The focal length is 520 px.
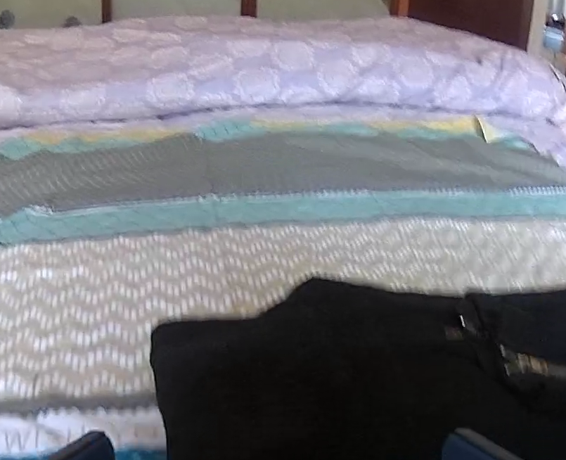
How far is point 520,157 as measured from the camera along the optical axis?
35.54 inches

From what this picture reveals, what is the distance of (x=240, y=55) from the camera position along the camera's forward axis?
45.76 inches

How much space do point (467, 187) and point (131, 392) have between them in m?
0.599

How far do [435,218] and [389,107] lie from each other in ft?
1.886

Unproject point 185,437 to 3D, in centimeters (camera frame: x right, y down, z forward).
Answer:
(-5.5, 11.5, 27.5)

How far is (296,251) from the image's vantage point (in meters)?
0.574

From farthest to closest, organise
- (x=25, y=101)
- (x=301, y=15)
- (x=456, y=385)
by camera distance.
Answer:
(x=301, y=15) → (x=25, y=101) → (x=456, y=385)

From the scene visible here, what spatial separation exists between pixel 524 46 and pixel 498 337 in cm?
291.2

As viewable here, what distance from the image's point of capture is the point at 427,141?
0.937 m

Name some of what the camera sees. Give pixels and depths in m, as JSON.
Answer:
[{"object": "patterned bedspread", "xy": [61, 315], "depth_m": 0.448}]

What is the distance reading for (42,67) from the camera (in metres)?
1.166

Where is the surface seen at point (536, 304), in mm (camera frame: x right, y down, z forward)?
(242, 64, 458)

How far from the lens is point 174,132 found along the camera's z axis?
2.984 feet

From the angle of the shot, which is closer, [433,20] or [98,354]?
[98,354]

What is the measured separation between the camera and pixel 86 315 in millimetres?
450

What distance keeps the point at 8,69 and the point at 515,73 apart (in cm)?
125.0

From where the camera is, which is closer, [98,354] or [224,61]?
[98,354]

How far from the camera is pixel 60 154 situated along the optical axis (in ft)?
2.622
